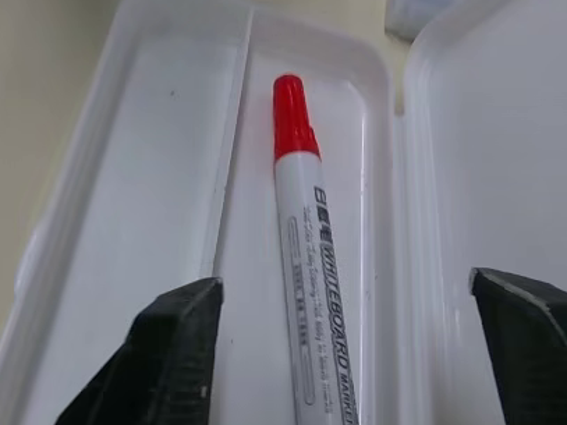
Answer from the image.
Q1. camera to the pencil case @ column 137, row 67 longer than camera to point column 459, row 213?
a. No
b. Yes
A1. b. Yes

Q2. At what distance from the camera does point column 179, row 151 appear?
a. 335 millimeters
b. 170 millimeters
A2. b. 170 millimeters

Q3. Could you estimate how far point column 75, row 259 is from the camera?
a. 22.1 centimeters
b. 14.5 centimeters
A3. b. 14.5 centimeters

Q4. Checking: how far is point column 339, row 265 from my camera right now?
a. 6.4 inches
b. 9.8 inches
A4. a. 6.4 inches

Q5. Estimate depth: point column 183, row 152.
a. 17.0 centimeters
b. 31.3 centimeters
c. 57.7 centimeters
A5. a. 17.0 centimeters

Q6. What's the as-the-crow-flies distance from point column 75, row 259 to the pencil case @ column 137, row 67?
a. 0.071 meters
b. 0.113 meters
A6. a. 0.071 meters

